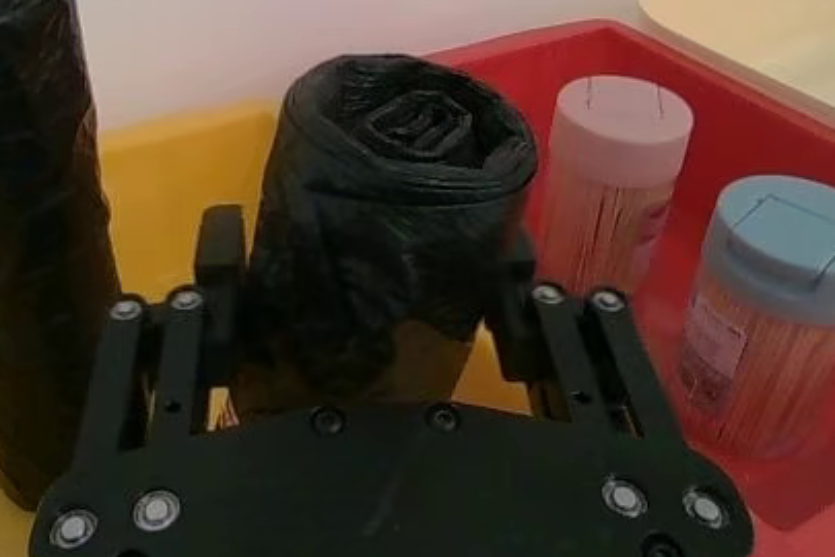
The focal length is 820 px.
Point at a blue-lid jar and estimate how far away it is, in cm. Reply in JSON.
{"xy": [786, 306], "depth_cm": 23.3}
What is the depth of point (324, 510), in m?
0.101
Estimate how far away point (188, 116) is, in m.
0.325
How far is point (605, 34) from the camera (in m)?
0.397
